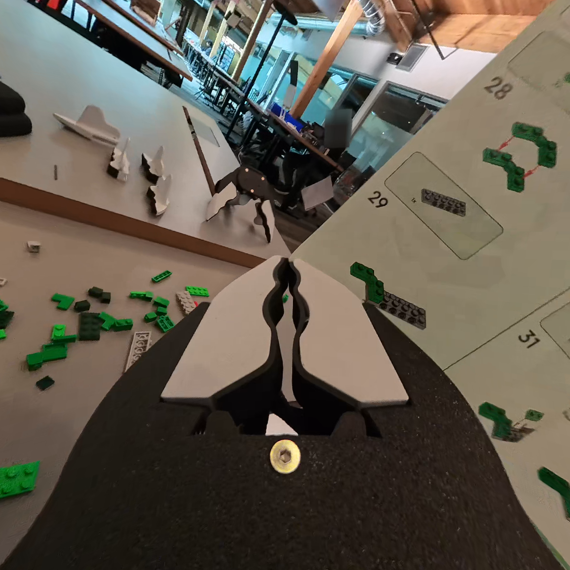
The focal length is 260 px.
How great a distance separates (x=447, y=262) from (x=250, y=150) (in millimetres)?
4672

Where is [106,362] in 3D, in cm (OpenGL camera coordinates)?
(-16.9, -7.3, -24.5)

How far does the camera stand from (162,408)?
62 millimetres

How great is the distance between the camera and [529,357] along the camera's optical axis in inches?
4.92

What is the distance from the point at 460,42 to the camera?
3681mm

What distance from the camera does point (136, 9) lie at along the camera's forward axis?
312.8 centimetres

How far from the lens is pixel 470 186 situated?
0.123 m

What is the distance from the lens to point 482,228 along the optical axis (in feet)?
0.404

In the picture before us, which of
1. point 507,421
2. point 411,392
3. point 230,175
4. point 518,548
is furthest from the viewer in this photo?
point 230,175

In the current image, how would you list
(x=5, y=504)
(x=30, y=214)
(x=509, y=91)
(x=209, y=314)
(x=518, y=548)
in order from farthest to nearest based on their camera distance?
(x=30, y=214) → (x=5, y=504) → (x=509, y=91) → (x=209, y=314) → (x=518, y=548)

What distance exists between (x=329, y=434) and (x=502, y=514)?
9.65 inches

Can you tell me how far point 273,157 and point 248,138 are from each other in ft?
2.401

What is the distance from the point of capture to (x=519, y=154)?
116 millimetres

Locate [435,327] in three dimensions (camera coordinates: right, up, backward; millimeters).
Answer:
(77, -21, -131)

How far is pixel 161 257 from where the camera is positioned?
389mm

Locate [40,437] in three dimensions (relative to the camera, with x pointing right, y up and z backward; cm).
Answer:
(-17.5, -10.8, -18.7)

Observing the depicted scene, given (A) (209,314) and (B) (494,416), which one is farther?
(B) (494,416)

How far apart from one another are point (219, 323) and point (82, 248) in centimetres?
33.6

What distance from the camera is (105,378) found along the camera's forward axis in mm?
236

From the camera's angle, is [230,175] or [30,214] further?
[230,175]

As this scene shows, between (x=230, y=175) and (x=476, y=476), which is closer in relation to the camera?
(x=476, y=476)

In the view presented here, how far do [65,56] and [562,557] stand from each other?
4.058ft

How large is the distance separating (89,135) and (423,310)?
0.595m
